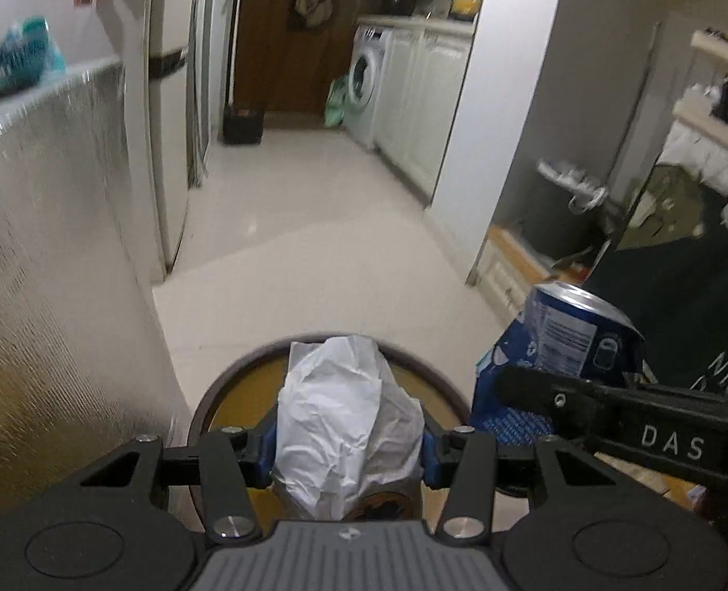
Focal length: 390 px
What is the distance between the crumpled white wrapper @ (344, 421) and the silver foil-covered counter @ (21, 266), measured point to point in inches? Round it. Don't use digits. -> eight inches
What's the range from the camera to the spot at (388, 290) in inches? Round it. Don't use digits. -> fifty-two inches
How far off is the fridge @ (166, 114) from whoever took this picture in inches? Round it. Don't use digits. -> thirty-eight inches
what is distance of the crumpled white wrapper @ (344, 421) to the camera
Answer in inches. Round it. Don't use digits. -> four inches
